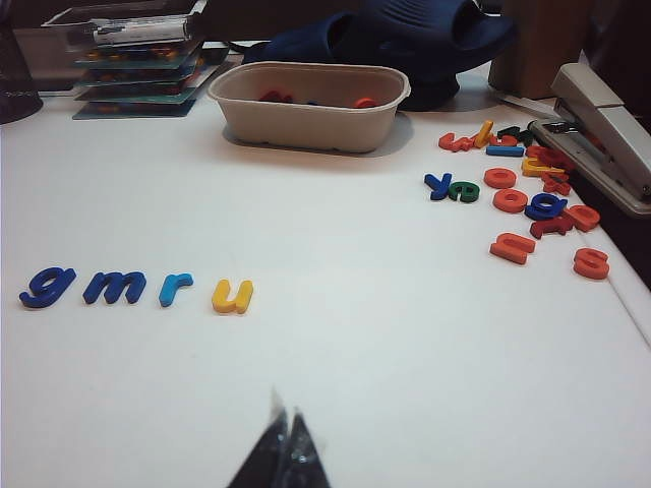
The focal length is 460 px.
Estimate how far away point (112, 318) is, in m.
0.276
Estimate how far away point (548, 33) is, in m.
0.470
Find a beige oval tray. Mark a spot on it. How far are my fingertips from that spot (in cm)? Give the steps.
Where the fingertips would meet: at (288, 422), depth ≈ 9.6 cm
Beige oval tray: at (306, 113), depth ≈ 40.4 cm
Ahead = object depth - fingertip depth = 40.4 - 9.6 = 30.8 cm
Right of the fingertips ≈ -1.3 cm
Down from the fingertips ≈ -15.0 cm
Distance = √(ahead² + right² + down²) = √(30.8² + (-1.3)² + (-15.0)²) = 34.3 cm
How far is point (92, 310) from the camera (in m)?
0.282
